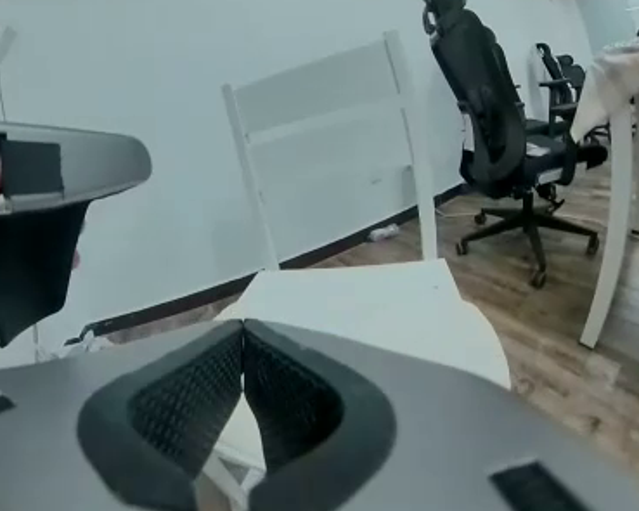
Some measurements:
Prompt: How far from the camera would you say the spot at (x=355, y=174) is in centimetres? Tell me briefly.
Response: Roughly 137cm.

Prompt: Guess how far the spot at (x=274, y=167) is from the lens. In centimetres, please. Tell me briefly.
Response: Maybe 48cm.

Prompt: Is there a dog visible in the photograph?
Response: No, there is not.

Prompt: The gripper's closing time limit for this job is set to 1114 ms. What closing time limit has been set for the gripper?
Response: The closing time limit is set to 1114 ms.

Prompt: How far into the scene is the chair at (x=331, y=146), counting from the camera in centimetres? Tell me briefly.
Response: About 126cm from the camera.

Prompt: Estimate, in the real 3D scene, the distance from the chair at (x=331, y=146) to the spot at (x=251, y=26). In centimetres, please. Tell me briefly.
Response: I get 70cm.

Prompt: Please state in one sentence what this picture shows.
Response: The picture shows an indoor room with seating on a wooden floor beside a pale wall, viewed past the parts of a gripper.

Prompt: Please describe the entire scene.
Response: A white chair stands near a pale wall with a dark baseboard, and black office chairs are visible towards the right. The floor has a wood-like finish, and part of a white table with a cloth appears at the right edge. Grey and black gripper parts occupy the foreground.

